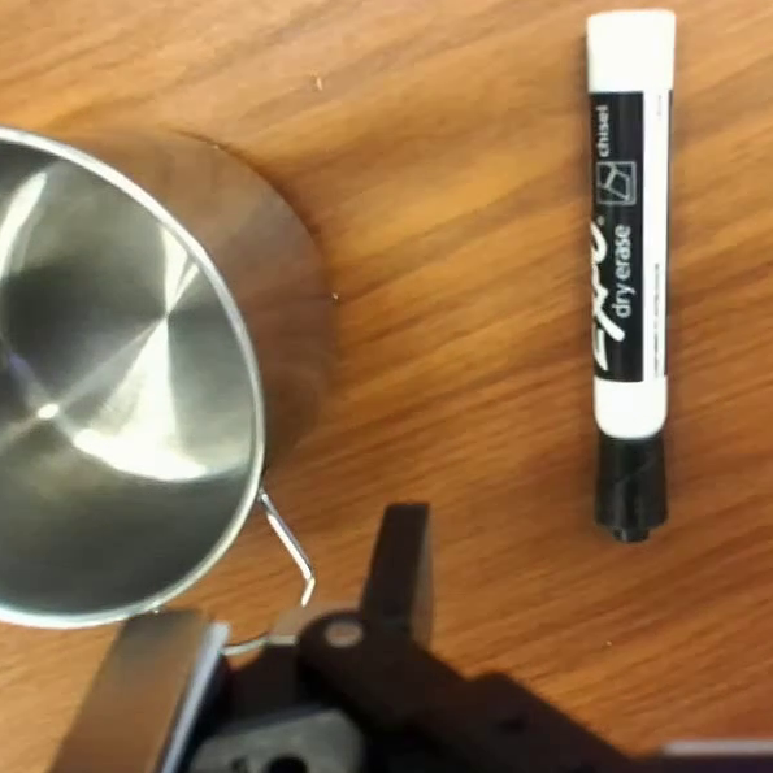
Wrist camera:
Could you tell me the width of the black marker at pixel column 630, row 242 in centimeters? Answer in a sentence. It's about 1.8 centimetres across.
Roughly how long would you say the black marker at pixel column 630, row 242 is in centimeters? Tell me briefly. 12.9 centimetres, roughly.
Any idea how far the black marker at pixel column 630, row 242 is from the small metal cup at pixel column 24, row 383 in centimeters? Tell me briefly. 16.0 centimetres or so.
